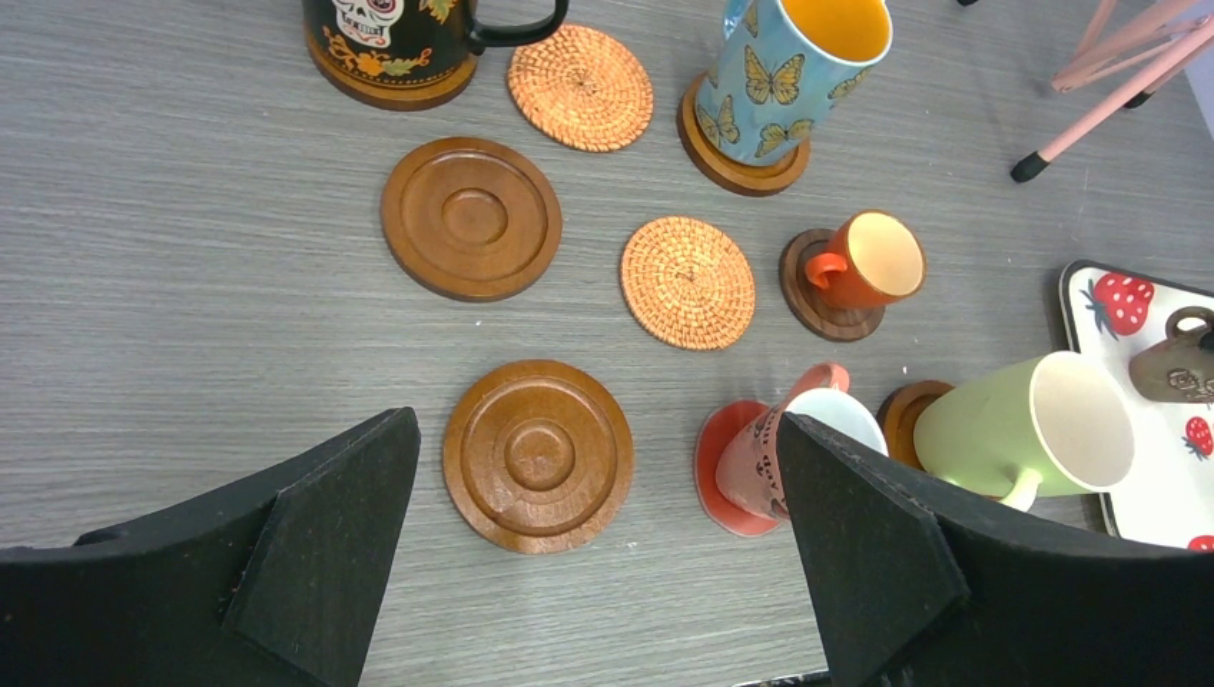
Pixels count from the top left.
Query: Do you know how wide the orange cup is?
Result: roughly 0.070 meters
Query: Give me the width of the ringed wooden coaster @ <537, 444>, please.
Result: roughly 0.108 meters
Query: The ringed wooden coaster @ <537, 444> and the strawberry tray: which is further from the camera?
Result: It's the strawberry tray.
